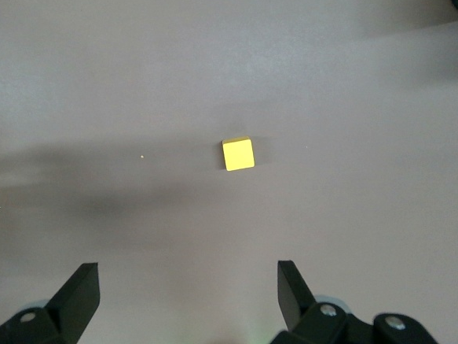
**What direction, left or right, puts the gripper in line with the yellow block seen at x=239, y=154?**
right

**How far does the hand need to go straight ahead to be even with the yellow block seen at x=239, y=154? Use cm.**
37.5

